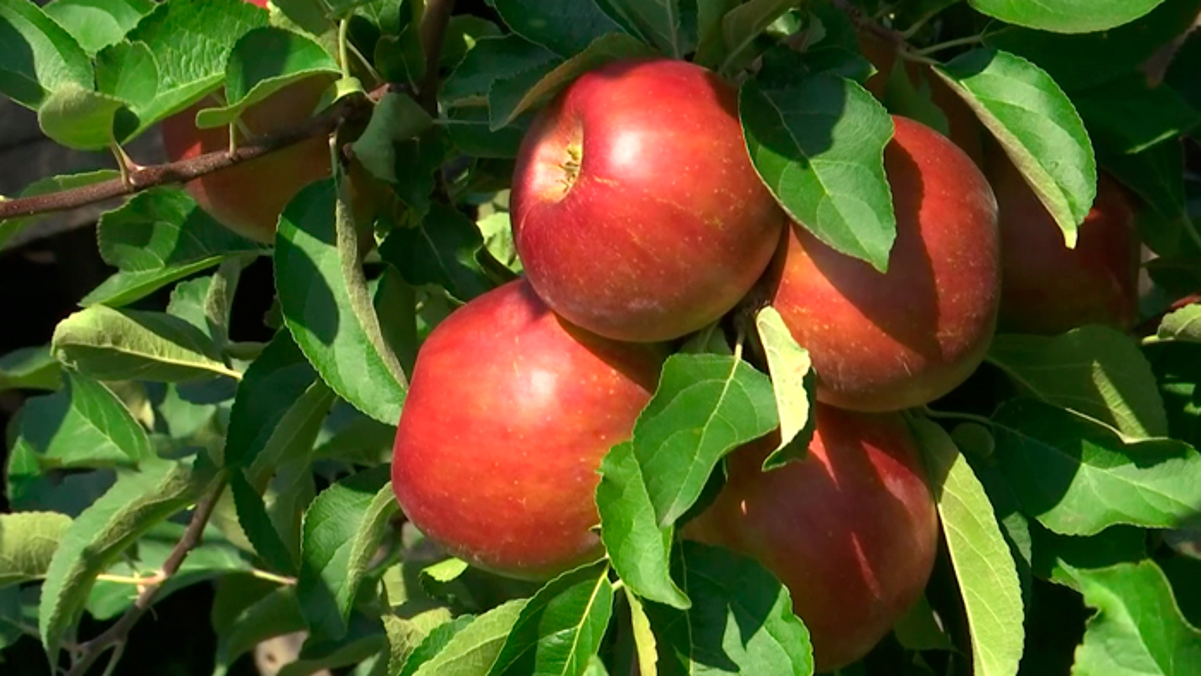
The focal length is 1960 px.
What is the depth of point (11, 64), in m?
0.550
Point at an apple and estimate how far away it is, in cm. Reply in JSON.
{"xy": [515, 431], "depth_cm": 52.7}
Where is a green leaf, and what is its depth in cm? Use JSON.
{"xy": [331, 306], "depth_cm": 56.0}
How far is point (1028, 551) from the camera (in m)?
0.559
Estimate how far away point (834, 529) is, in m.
0.532
